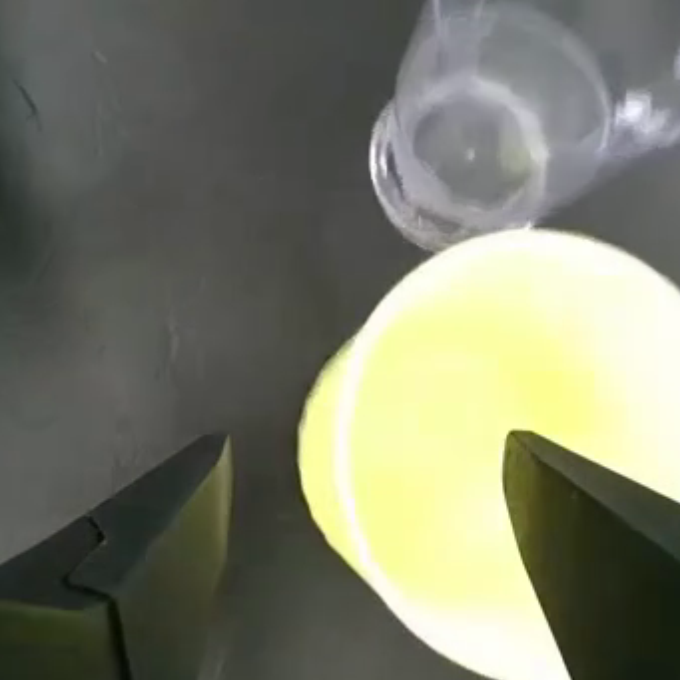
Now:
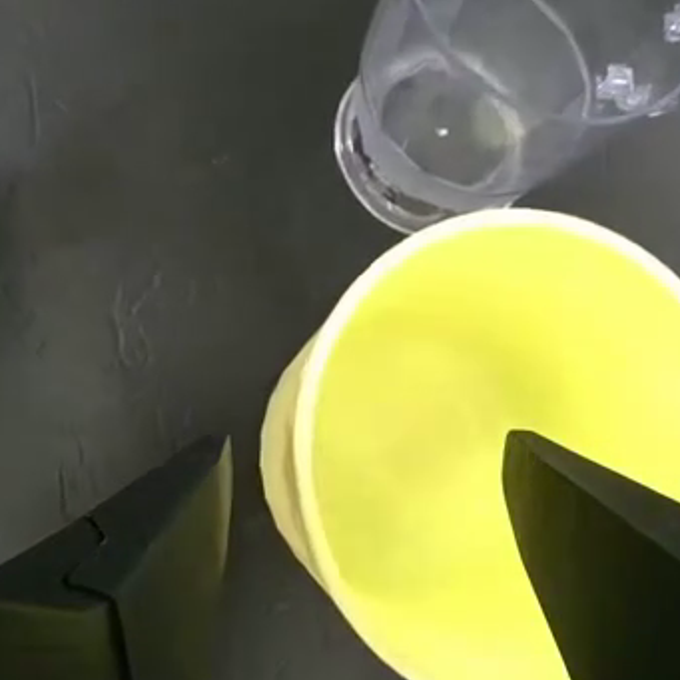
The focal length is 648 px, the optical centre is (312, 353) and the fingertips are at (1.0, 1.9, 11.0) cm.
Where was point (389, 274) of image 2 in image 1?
[416, 291]
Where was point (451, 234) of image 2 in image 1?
[473, 255]
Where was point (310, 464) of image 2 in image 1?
[348, 459]
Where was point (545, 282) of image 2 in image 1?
[559, 302]
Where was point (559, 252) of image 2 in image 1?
[575, 272]
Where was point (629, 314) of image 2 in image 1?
[635, 329]
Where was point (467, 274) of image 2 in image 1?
[488, 293]
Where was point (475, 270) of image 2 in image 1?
[495, 290]
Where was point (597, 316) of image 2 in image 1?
[606, 331]
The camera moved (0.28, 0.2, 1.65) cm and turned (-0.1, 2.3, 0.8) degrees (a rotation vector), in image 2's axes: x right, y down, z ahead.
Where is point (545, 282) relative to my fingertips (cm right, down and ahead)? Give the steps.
Match in image 1: (559, 302)
Lens distortion: small, but there's too little parallax to triangulate reliably
Estimated depth ≈ 12.8 cm
Right of the camera = (x − centre x) × depth / focal length = (545 − 312) × 12.8 / 648 = 4.6 cm
Down from the camera = (y − centre y) × depth / focal length = (282 − 353) × 12.8 / 648 = -1.4 cm
From the fingertips = (right, down, depth) − fingertips = (4.6, -1.4, 12.8) − (1.0, 1.9, 11.0) = (3.6, -3.3, 1.8) cm
Between the fingers? no
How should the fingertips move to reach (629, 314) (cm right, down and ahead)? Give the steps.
Match in image 1: (635, 329)
Lens distortion: small
With the camera's turn undone = (635, 329) rotated by (0.1, -2.3, -0.8) degrees = (603, 324)
Shift in x = 603 − 629 = -26 px
Pixels from centre = 603 − 312 = 291 px
Depth = (focal length × move right − pixels from centre × move ahead) / shift = (648 × 0.28 − 291 × 1.65) / (-26) = (181.44 − 480.15) / (-26) = -298.71 / (-26) = 11.5 cm
Right of the camera = (x − centre x) × depth / focal length = (629 − 312) × 11.5 / 648 = 5.6 cm
Down from the camera = (y − centre y) × depth / focal length = (314 − 353) × 11.5 / 648 = -0.7 cm
From the fingertips = (right, down, depth) − fingertips = (5.6, -0.7, 11.5) − (1.0, 1.9, 11.0) = (4.6, -2.6, 0.5) cm
Between the fingers? no
